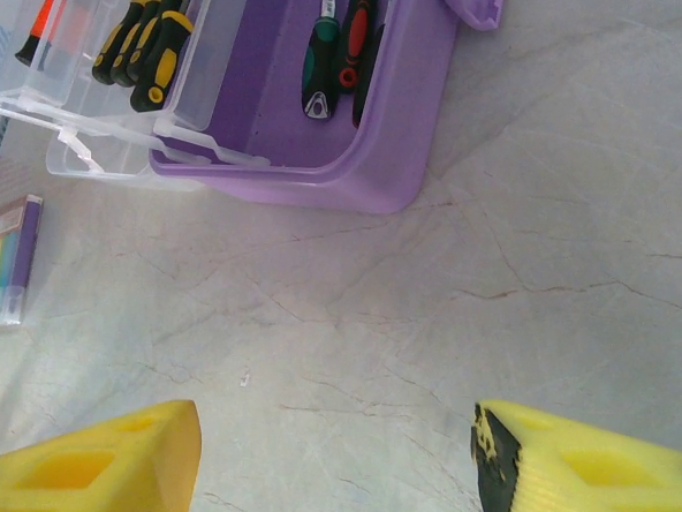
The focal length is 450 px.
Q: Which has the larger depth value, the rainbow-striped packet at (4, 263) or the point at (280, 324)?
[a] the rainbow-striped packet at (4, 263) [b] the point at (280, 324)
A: a
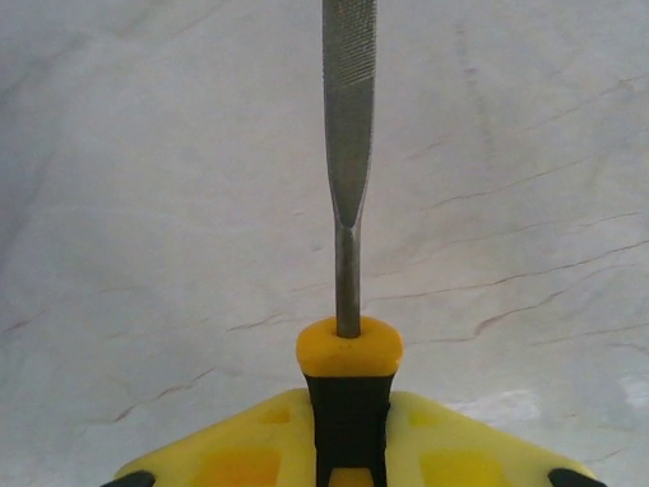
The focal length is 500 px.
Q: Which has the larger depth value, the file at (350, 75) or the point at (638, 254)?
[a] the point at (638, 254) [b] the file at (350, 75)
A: a
